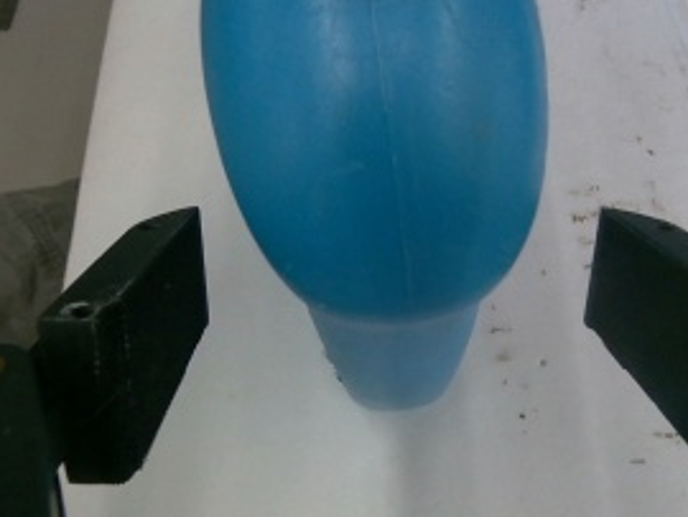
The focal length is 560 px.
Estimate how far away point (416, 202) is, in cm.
7.8
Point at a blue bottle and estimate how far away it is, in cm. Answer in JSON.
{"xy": [375, 80], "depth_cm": 7.1}
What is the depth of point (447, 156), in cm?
7.6
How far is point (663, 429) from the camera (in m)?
0.199
